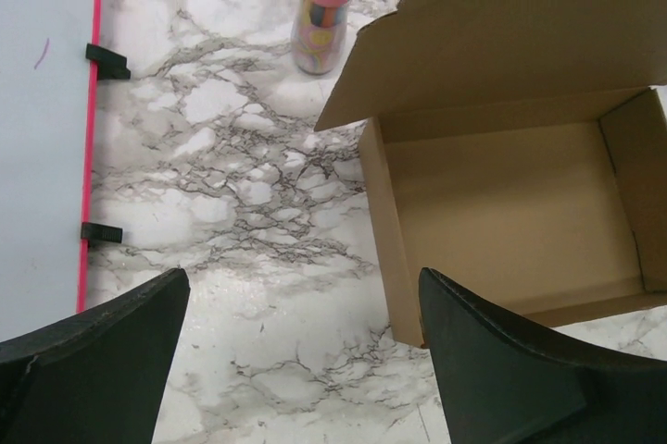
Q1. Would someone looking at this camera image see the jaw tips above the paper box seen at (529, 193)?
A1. No.

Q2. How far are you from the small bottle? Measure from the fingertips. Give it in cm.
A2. The separation between the fingertips and the small bottle measures 23.9 cm.

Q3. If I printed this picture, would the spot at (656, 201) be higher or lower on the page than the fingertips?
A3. In the picture, the spot at (656, 201) appears higher than the fingertips.

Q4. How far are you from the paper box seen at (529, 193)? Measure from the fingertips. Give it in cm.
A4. The separation between the fingertips and the paper box measures 31.7 cm.

